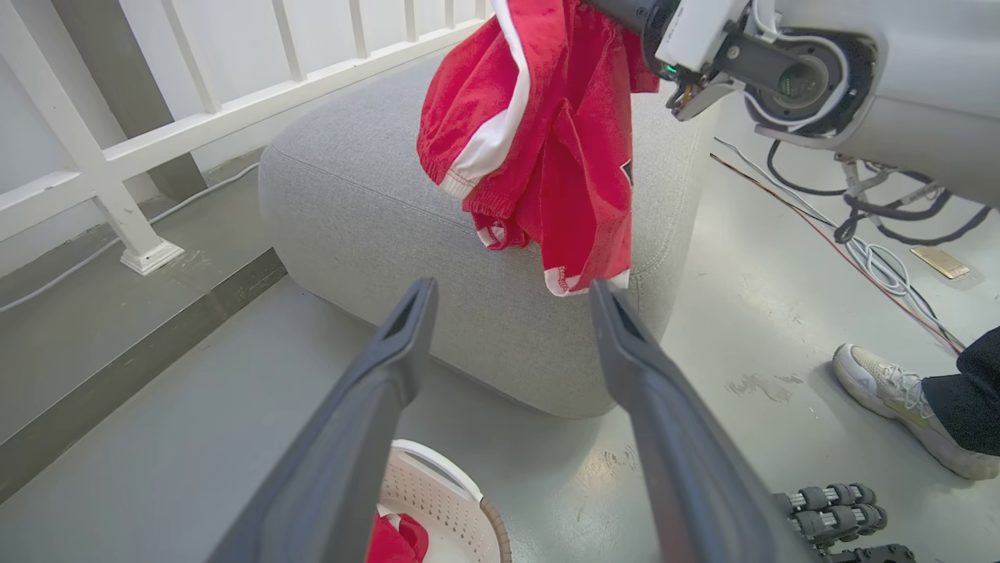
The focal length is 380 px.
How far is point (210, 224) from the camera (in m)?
0.710
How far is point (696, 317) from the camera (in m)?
0.747
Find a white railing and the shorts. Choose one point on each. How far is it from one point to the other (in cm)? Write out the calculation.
White railing: pixel (194, 133), depth ~ 61.4 cm
Shorts: pixel (563, 141), depth ~ 24.0 cm
Gap in the image plane ~ 56.3 cm
Depth gap = 61.4 - 24.0 = 37.4 cm
Straight-line distance = sqrt(gap in the image plane**2 + depth gap**2) = sqrt(56.3**2 + 37.4**2) = 67.6 cm
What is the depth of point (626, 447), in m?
0.559
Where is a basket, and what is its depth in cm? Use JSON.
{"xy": [446, 500], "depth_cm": 41.2}
